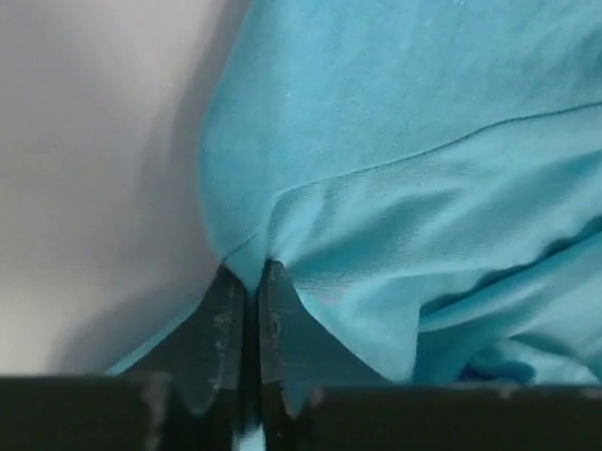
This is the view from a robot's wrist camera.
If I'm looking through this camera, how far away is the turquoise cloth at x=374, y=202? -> 13.7 centimeters
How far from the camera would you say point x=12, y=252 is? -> 13.1 centimeters
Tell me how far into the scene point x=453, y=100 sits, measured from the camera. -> 12.7 centimeters
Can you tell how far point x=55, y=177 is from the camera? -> 12.3 centimeters
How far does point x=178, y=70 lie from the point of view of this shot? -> 11.9 centimeters
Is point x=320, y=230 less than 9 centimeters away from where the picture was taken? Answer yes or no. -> no
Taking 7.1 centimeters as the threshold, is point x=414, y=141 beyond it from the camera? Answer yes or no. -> yes
